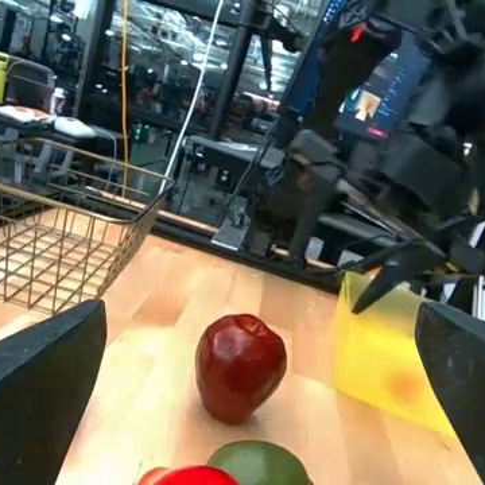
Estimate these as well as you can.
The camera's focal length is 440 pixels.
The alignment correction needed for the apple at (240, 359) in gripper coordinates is 0.3 cm to the right and 14.1 cm down.
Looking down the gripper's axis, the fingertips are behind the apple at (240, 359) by 19.0 cm.
